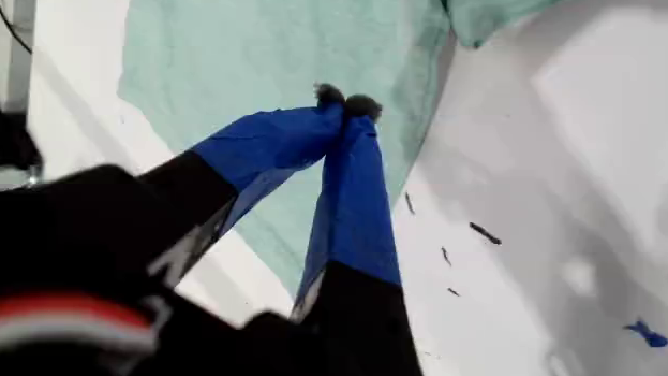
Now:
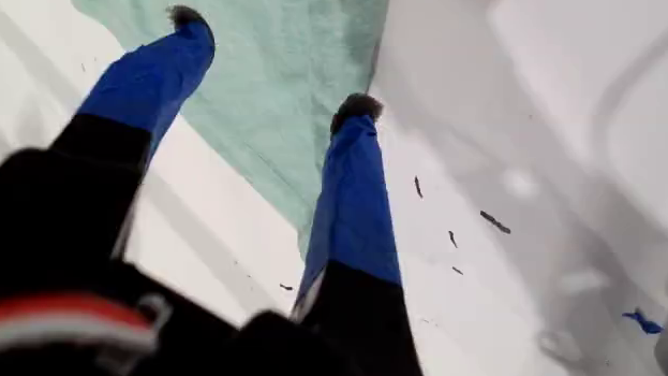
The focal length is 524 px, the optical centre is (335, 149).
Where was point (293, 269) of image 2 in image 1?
hidden
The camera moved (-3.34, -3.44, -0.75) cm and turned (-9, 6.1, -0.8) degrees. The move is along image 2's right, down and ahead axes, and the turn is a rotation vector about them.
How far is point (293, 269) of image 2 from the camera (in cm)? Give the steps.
In image 1: hidden, so can't triangulate
Estimated depth ≈ 35.3 cm
